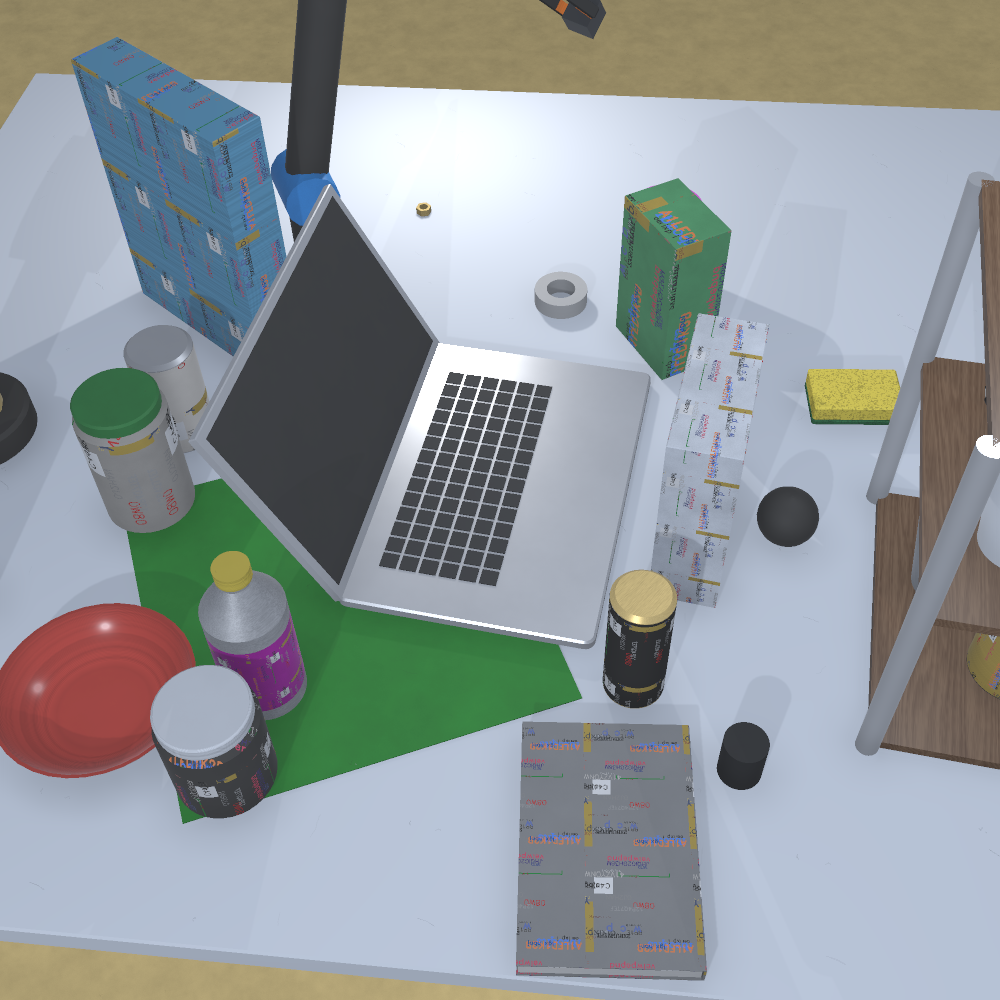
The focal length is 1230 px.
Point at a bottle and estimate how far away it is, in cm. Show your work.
Pixel: (253, 632)
Edges: (210, 648), (292, 621)
Span in pixels = √((292 − 210)² + (648 − 621)²) = 86 px
Physical span ≈ 6.8 cm
Distance = focal length × physical span / span in pixels = 1230 × 6.8 / 86 = 97.3 cm
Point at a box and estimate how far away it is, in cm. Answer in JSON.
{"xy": [707, 455], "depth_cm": 97.2}
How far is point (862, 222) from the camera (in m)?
1.478
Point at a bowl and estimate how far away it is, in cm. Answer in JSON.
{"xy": [88, 689], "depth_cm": 107.0}
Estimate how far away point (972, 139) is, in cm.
158.4
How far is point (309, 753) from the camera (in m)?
1.030
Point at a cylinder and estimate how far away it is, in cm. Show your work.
Pixel: (743, 755)
Edges: (733, 788), (752, 723)
Span in pixels = √((752 − 733)² + (788 − 723)²) = 68 px
Physical span ≈ 5.6 cm
Distance = focal length × physical span / span in pixels = 1230 × 5.6 / 68 = 101.3 cm
